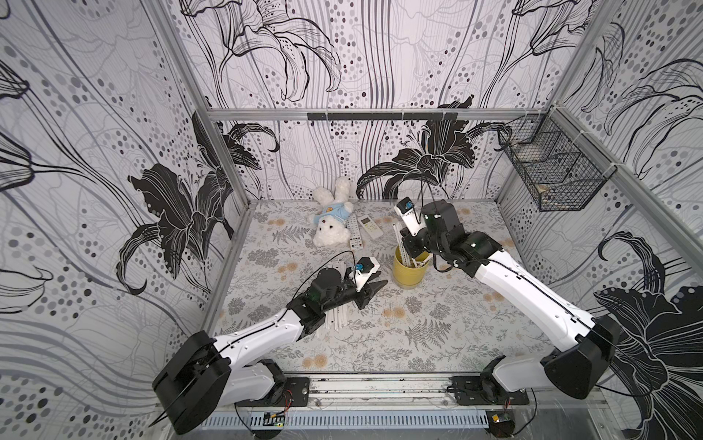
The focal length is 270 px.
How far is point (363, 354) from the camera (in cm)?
82.0
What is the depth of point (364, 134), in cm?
103.0
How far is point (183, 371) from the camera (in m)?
0.430
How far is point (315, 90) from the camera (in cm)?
89.4
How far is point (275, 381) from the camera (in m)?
0.639
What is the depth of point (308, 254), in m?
1.058
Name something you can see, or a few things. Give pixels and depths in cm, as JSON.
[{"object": "white remote control", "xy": [354, 238], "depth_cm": 108.0}, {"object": "white remote with screen", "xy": [368, 224], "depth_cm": 113.4}, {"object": "white teddy bear blue shirt", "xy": [332, 229], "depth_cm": 102.2}, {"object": "black wire basket", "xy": [558, 162], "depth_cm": 90.7}]
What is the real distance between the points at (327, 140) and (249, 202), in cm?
50.4
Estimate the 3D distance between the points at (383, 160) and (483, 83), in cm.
43.6
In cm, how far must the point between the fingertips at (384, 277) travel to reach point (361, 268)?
13.8
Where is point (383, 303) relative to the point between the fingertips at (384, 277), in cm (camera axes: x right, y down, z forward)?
1.4, 12.1, 16.4
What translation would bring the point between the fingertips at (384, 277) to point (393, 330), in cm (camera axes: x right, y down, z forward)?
3.8, 19.1, 10.5
